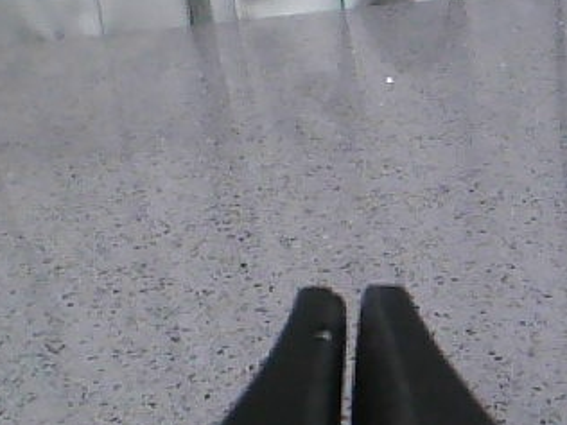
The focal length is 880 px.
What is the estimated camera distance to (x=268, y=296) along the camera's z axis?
1.079 feet

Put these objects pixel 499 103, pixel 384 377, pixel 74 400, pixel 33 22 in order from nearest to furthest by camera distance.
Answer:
pixel 384 377, pixel 74 400, pixel 499 103, pixel 33 22

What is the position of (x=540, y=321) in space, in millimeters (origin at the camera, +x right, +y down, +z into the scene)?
(84, 36, 291)

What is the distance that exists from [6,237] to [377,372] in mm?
337

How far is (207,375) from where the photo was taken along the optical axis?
0.961ft

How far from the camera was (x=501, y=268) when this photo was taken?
0.323 m

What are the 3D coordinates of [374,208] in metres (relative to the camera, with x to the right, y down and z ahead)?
(0.039, -0.001, 0.380)

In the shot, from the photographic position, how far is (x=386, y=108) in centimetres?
48.9

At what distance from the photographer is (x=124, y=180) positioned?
0.445m

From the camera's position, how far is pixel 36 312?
344mm

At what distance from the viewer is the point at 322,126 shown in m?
0.477

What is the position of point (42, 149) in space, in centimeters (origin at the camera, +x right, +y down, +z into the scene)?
(-13.2, -3.5, 50.0)

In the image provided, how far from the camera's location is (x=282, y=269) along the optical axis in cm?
34.4

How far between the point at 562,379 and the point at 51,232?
23.4cm

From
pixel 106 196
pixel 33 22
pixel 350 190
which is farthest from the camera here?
pixel 33 22

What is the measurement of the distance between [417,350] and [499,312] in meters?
0.211

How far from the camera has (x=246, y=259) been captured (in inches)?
13.99

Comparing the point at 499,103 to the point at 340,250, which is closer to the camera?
the point at 340,250

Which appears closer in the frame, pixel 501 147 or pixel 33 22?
pixel 501 147

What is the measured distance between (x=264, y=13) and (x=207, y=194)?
0.342m

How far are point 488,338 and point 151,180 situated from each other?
0.684 ft

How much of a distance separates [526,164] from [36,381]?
224 mm

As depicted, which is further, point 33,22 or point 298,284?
point 33,22
